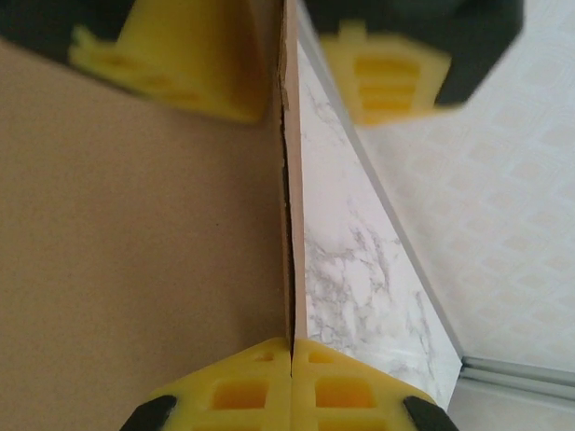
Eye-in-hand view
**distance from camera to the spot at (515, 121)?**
Depth: 35.7 cm.

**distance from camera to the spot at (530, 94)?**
Depth: 33.6 cm.

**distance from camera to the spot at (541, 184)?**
Depth: 37.9 cm.

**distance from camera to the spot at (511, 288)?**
Depth: 48.3 cm.

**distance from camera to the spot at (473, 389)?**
Depth: 58.0 cm.

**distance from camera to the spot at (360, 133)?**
Depth: 46.9 cm.

